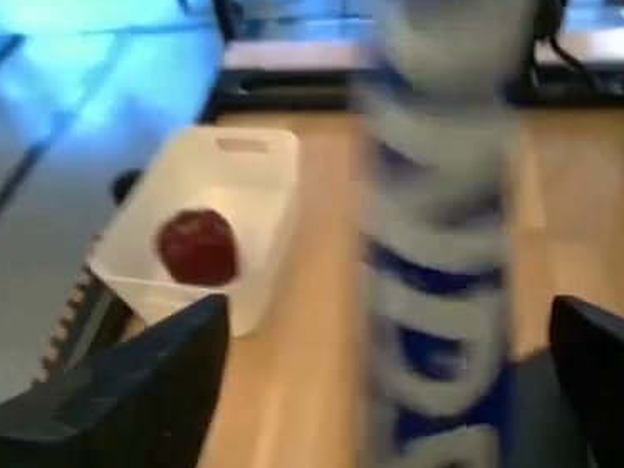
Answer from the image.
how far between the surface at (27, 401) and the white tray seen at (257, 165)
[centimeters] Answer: 51.7 centimeters
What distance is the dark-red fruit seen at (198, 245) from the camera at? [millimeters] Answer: 457 millimeters
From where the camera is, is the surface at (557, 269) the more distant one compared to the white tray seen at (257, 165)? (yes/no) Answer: no
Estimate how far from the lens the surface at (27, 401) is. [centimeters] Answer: 6.6 centimeters
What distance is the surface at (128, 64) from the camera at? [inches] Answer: 101.7 inches
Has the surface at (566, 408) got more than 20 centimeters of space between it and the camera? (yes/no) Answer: yes
